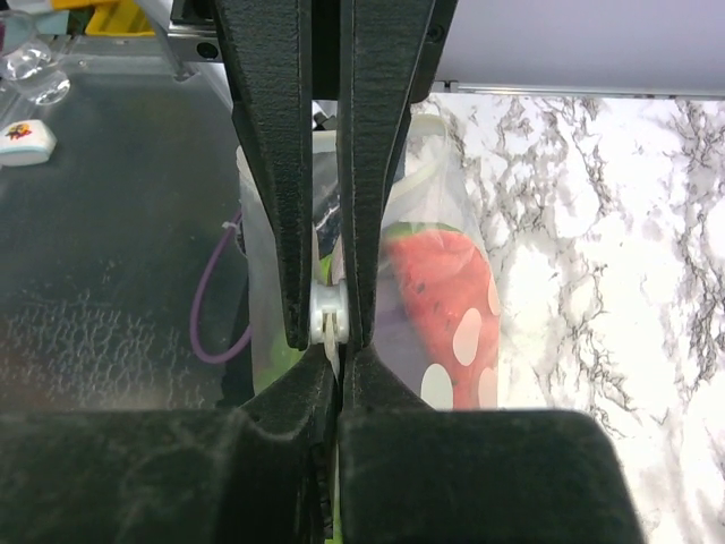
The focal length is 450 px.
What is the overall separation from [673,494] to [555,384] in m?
0.12

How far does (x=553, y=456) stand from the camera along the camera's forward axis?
0.03 m

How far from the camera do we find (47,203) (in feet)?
1.83

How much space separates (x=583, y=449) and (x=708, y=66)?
2.453ft

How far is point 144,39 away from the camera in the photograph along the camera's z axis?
69.1 cm

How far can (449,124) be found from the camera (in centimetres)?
56.5

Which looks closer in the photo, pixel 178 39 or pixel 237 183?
pixel 178 39

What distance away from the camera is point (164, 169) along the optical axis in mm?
565

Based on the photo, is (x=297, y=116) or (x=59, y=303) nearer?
(x=297, y=116)

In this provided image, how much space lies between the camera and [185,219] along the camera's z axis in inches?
20.70

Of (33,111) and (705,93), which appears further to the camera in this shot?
(33,111)

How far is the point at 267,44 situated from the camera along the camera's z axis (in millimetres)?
82

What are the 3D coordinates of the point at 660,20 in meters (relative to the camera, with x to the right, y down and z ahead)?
(0.356, -0.306, 0.529)

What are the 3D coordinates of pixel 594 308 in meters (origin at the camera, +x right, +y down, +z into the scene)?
(0.227, 0.033, 0.440)

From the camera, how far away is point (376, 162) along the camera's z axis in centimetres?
9.2

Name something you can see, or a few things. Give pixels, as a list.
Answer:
- red toy watermelon slice (436,295)

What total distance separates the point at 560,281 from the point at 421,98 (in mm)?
367

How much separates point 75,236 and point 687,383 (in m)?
0.67
